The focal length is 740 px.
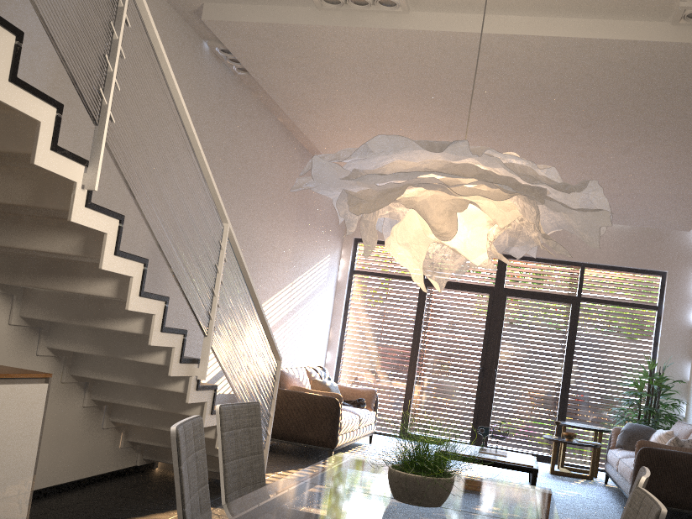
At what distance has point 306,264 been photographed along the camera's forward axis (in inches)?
381

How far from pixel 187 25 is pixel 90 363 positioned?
2.78 metres

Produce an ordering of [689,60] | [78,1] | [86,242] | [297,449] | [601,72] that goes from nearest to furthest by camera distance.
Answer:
[78,1], [86,242], [689,60], [601,72], [297,449]

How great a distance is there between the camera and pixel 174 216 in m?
4.04

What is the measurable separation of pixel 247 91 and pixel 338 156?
4983mm

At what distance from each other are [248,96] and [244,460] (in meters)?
4.81

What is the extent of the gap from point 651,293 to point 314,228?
16.0 feet

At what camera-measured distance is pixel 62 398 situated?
4.82m

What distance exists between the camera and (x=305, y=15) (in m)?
5.36

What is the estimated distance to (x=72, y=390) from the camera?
4.92 metres

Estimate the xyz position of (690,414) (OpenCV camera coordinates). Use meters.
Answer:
(4.58, 2.05, 9.65)

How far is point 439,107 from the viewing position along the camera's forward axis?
6.61 m

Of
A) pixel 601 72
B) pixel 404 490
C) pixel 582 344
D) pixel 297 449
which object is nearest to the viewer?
pixel 404 490

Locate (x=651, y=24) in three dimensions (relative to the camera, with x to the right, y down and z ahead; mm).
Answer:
(1946, -1491, 4806)

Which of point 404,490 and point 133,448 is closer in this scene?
point 404,490

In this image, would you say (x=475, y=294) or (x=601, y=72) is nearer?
(x=601, y=72)

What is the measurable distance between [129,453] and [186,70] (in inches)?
120

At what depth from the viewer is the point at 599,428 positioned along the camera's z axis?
31.7 ft

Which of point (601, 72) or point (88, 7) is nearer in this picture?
point (88, 7)

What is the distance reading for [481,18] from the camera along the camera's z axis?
507 centimetres

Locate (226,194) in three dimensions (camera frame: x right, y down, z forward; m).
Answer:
(-1.11, -0.60, 7.02)

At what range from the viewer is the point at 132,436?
5.62 meters

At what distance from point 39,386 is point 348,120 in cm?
453
